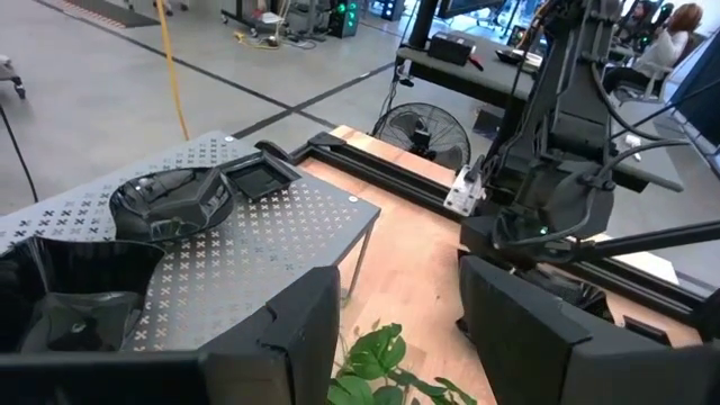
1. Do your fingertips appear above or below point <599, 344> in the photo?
The fingertips appear above point <599, 344> in the photo.
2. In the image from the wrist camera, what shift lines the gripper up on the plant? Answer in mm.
1mm to the left and 177mm down should do it.
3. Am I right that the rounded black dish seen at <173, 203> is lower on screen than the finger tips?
No.
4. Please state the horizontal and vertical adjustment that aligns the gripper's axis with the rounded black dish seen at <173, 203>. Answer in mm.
The sideways and vertical offset from the gripper's axis to the rounded black dish seen at <173, 203> is 166mm to the left and 44mm down.
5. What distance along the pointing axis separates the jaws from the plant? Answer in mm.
Something like 158mm.
